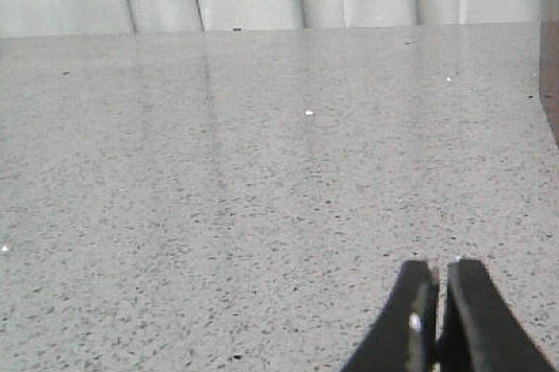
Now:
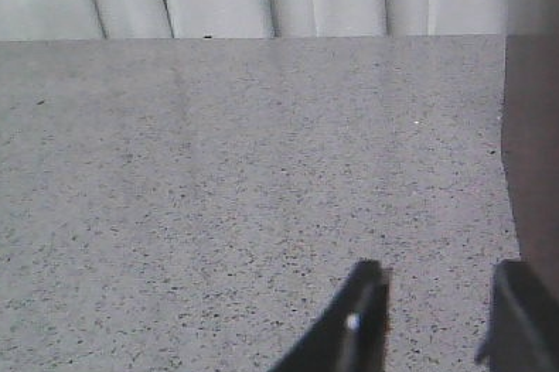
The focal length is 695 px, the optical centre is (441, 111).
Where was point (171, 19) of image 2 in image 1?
[202, 12]
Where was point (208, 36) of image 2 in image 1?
[238, 28]
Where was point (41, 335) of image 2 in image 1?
[43, 234]
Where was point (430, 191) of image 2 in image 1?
[466, 126]
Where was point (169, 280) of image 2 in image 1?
[185, 193]
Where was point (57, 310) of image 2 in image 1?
[63, 215]
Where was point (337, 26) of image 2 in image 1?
[367, 17]
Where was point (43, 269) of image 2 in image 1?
[52, 187]
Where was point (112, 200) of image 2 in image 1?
[131, 138]
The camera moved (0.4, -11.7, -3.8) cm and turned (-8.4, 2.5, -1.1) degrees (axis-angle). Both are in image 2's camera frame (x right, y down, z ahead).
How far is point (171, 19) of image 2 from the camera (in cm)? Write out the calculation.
Same point in image 1: (202, 12)
Lens distortion: small
With the camera's turn undone = (202, 12) rotated by (8.4, -2.5, 1.1) degrees = (162, -103)
Shift in y = -103 - 19 = -122 px
Pixels from centre = -103 - 111 = -214 px
Depth = (focal length · move down - pixels from centre · move ahead) / shift = (695 · (-11.7) - (-214) · (-3.8)) / (-122) = (-8131.5 - 813.2) / (-122) = -8944.7 / (-122) = 73.3 cm
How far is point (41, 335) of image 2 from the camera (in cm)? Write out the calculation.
Same point in image 1: (43, 234)
Lens distortion: too large to triangulate
Depth by eye ≈ 38.7 cm
